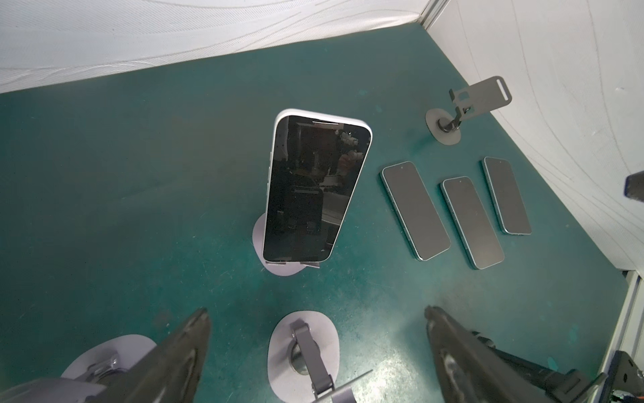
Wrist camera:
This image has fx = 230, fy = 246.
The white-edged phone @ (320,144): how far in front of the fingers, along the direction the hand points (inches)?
3.7 in
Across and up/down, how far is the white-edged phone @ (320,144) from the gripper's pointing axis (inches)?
0.1 in to the right, 1.8 in up
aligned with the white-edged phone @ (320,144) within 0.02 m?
Nope
